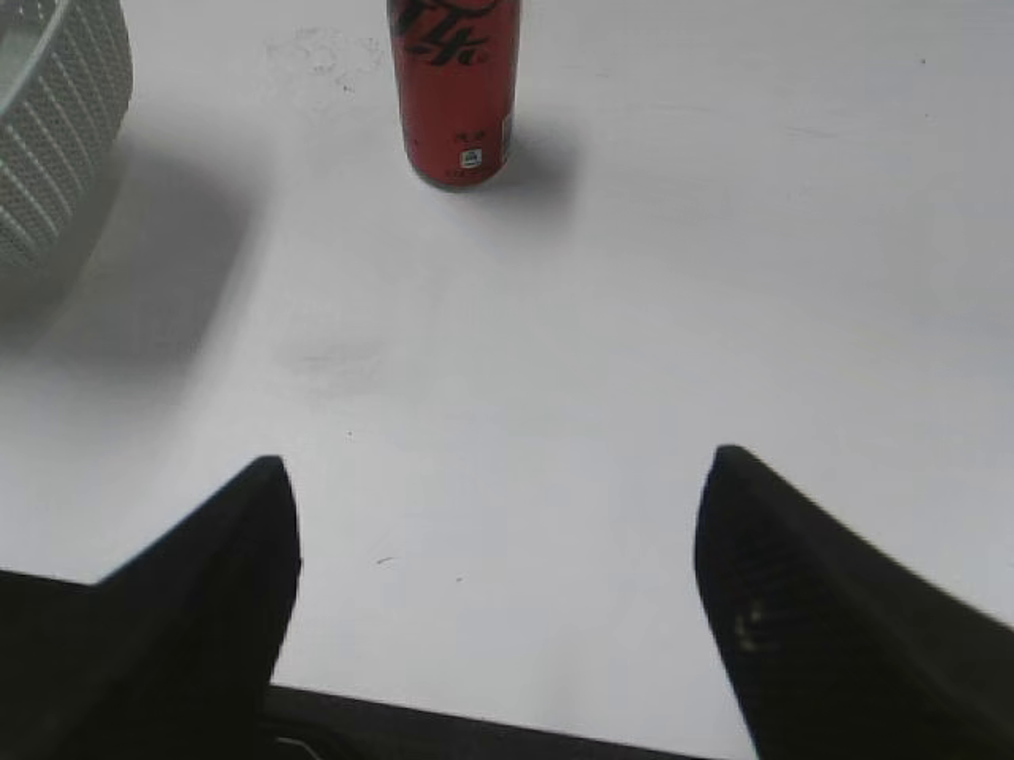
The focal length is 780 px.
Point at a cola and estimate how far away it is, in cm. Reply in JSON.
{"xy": [453, 86], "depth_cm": 32.9}
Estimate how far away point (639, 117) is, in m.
0.419
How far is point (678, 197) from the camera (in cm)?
40.1
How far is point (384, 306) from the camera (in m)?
0.368
